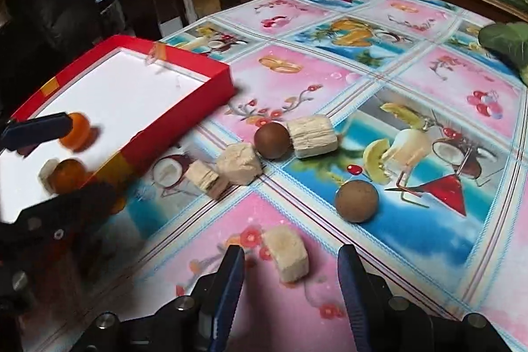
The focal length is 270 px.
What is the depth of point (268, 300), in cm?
12.0
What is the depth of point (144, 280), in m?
0.128
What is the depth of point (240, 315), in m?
0.116
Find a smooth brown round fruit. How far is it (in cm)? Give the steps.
Location: (357, 197)
Edge pixels: (334, 201), (378, 201)
Size in pixels = 378 − 334 = 44 px
Actual size ≈ 2.3 cm
Distance from the camera = focal length × actual size / size in pixels = 270 × 2.3 / 44 = 14.1 cm
